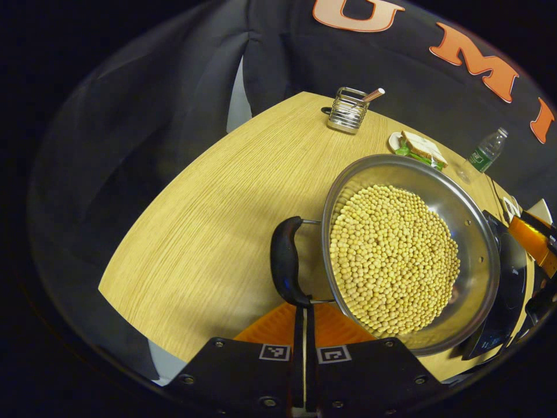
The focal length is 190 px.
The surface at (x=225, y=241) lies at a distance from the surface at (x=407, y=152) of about 29.0 centimetres.
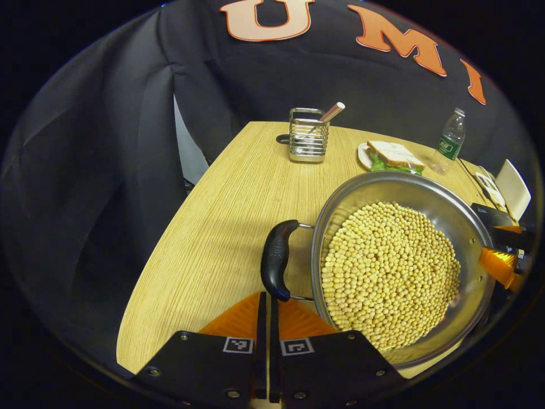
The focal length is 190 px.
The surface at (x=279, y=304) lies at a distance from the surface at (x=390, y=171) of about 18.8 centimetres.
